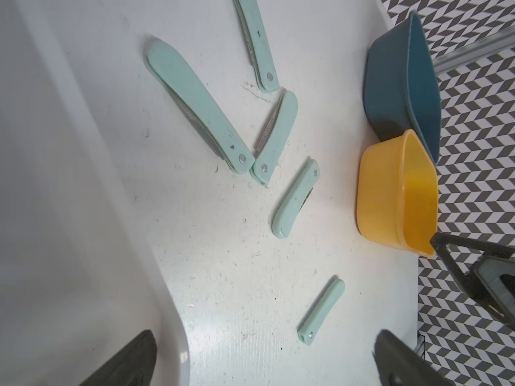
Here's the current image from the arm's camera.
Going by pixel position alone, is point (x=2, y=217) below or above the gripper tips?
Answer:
Above.
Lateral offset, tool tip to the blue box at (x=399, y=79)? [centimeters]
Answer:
Right: 21.2 centimetres.
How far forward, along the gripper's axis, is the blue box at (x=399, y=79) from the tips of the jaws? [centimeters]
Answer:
Around 31.2 centimetres.
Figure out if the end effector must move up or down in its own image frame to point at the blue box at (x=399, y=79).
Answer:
Up.
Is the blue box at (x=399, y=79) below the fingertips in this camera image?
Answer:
No.
